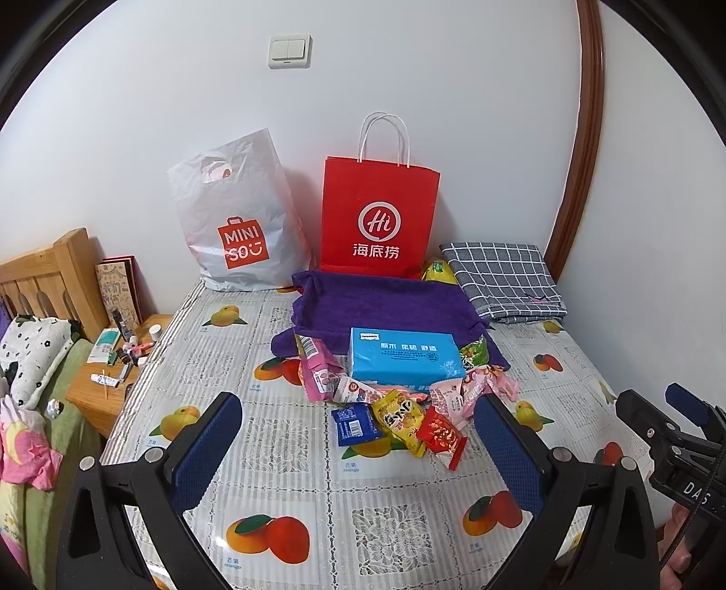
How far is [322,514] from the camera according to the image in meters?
0.230

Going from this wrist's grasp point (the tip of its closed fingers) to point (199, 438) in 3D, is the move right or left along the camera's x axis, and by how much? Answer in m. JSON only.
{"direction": "left", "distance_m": 0.050}

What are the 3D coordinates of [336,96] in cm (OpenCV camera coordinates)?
(-4.4, -46.2, 45.6)

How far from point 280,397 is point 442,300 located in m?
0.393

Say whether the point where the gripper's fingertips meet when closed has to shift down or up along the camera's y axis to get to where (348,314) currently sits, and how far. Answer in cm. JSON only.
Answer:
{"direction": "up", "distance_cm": 3.6}

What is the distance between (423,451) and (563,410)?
28.0cm

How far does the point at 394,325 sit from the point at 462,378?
18.8cm

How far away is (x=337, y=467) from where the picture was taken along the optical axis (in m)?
0.276

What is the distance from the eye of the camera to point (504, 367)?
0.430 metres

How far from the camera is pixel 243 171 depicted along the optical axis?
0.393 m

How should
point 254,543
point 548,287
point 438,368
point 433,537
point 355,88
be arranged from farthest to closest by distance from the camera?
1. point 548,287
2. point 355,88
3. point 438,368
4. point 433,537
5. point 254,543

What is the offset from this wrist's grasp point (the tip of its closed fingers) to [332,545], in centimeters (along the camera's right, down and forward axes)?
(-2.4, 18.9, 7.1)

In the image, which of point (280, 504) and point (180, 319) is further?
point (180, 319)

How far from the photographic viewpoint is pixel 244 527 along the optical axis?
0.662 feet

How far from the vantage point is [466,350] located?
16.36 inches

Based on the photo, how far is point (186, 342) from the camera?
0.412 metres

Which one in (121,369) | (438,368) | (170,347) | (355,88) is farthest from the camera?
(121,369)

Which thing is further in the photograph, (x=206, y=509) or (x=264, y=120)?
(x=264, y=120)

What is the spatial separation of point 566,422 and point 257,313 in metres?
0.579

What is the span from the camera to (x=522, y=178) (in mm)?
587

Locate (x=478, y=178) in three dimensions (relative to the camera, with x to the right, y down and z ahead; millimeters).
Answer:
(300, -341, 588)

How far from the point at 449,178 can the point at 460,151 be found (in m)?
0.074

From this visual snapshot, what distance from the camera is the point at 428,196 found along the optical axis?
1.667ft

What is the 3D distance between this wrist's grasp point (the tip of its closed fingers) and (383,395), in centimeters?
21.4

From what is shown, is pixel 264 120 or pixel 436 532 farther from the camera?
pixel 264 120

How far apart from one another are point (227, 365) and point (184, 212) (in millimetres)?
315

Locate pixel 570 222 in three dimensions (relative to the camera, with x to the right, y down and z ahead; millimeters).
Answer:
(634, -277, 617)
